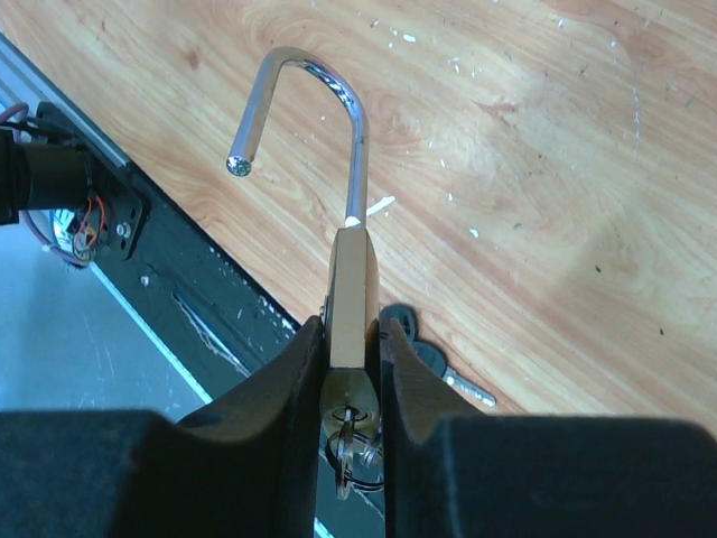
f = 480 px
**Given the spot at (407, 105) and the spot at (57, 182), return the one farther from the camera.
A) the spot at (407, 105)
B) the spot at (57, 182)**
B

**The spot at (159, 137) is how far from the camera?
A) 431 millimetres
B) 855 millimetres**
A

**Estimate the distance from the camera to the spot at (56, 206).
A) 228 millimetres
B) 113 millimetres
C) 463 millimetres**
C

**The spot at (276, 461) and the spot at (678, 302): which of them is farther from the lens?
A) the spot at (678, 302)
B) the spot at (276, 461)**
A

